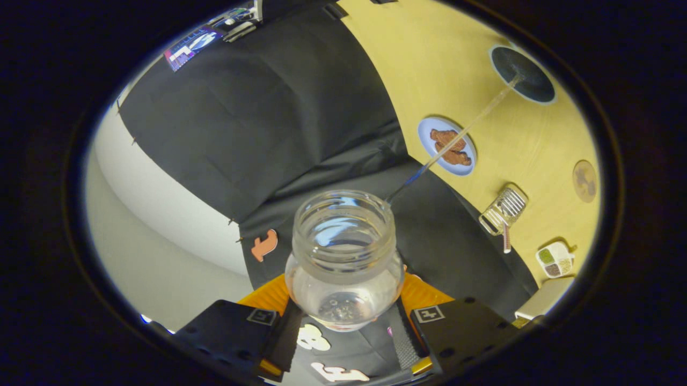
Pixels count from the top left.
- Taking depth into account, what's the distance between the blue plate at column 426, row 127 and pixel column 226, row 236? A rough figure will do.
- 2044 mm
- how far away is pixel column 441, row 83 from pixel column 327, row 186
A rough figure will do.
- 870 mm
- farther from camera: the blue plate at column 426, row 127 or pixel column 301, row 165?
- pixel column 301, row 165
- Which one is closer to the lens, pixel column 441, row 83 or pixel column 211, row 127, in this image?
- pixel column 441, row 83
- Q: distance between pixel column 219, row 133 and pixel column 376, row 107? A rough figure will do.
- 855 mm
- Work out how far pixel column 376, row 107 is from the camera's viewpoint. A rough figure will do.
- 844 mm
